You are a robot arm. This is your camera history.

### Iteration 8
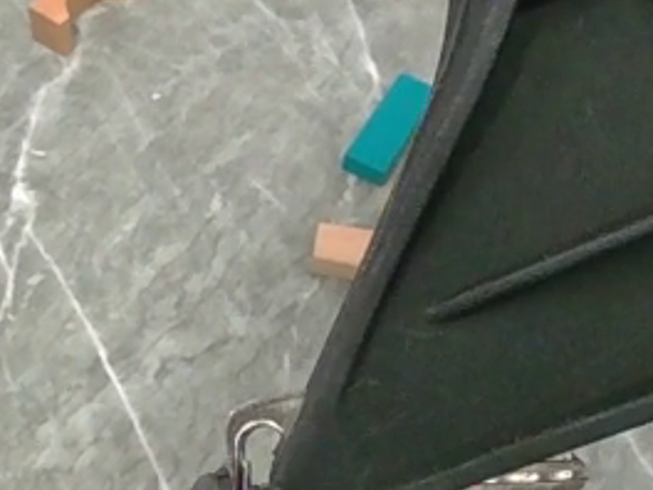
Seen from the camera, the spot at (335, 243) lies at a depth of 22 inches.
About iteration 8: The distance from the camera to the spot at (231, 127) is 24 inches.

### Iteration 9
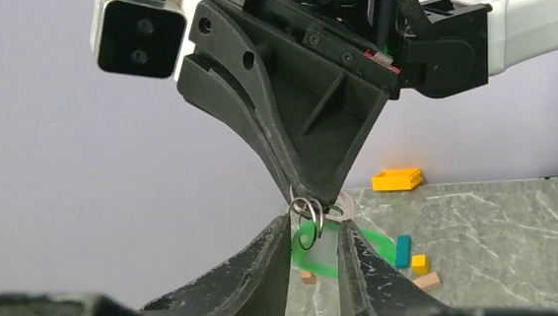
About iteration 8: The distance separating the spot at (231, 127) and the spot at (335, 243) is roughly 4 inches.
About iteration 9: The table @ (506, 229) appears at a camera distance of 29 inches.
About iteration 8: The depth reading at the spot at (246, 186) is 23 inches.
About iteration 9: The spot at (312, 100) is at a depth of 8 inches.
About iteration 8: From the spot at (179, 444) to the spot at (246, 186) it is 6 inches.
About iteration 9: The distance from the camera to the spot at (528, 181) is 31 inches.
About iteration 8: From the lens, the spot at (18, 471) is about 19 inches away.
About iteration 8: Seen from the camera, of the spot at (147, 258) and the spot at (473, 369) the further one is the spot at (147, 258).
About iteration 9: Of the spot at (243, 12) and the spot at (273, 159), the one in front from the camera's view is the spot at (273, 159).
